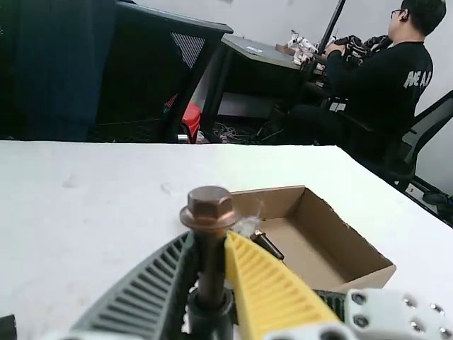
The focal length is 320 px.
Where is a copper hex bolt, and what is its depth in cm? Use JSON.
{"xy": [208, 214], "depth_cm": 11.8}
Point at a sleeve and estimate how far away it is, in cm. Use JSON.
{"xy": [373, 74], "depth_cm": 147.2}
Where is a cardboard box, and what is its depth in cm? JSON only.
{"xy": [324, 251], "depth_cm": 41.3}
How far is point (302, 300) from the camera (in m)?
0.089
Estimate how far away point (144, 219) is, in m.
0.372
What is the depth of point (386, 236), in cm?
48.8
